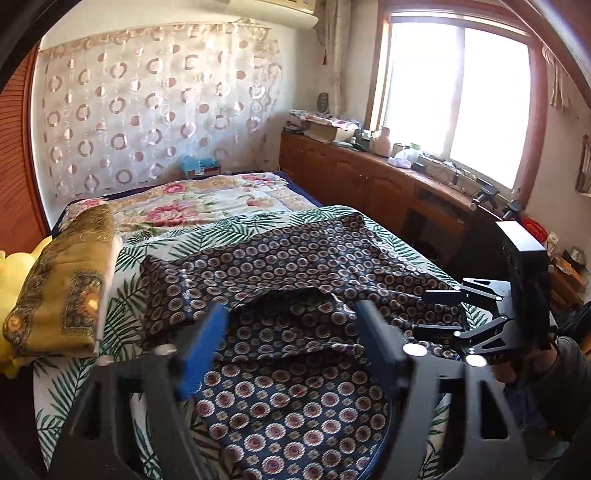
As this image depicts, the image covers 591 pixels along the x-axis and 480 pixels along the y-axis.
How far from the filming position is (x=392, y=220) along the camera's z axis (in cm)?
143.0

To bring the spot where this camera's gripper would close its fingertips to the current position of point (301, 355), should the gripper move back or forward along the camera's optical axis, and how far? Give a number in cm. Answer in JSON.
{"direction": "forward", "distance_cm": 6.9}

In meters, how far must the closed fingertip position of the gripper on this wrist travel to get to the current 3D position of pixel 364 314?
0.046

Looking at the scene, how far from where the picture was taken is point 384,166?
1.362 meters

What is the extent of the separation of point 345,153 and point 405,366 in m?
1.743

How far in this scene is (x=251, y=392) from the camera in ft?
0.526

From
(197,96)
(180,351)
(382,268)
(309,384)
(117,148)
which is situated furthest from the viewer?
(197,96)

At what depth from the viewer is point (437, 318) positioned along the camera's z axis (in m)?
0.245

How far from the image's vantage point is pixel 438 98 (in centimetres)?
119.9

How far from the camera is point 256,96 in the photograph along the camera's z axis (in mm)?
1747

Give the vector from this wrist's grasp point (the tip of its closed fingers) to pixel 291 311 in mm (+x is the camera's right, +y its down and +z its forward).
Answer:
(2, 33, 108)

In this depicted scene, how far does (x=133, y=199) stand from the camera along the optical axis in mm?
1031

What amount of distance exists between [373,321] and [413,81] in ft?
6.908

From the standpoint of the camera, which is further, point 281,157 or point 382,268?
point 281,157

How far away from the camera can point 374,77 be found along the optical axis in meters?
1.477

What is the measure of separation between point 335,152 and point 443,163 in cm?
84.4

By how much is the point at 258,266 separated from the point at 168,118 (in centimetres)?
186.4

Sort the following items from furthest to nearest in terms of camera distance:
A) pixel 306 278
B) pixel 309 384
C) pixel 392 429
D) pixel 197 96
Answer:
1. pixel 197 96
2. pixel 306 278
3. pixel 309 384
4. pixel 392 429

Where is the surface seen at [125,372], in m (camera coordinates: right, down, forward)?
(-0.060, 0.045, 0.058)

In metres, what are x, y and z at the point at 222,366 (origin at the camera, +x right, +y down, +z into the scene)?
(-0.060, 0.106, 0.178)

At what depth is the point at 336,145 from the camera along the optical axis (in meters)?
1.656

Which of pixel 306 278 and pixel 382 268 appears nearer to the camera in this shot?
pixel 306 278

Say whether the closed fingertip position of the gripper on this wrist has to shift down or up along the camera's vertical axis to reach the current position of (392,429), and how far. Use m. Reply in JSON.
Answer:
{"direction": "down", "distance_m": 0.018}

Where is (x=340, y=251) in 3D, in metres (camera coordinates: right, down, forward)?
(0.078, 0.005, 0.347)

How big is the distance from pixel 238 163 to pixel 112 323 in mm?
2064

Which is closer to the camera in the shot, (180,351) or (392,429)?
(392,429)

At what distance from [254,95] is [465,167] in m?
1.866
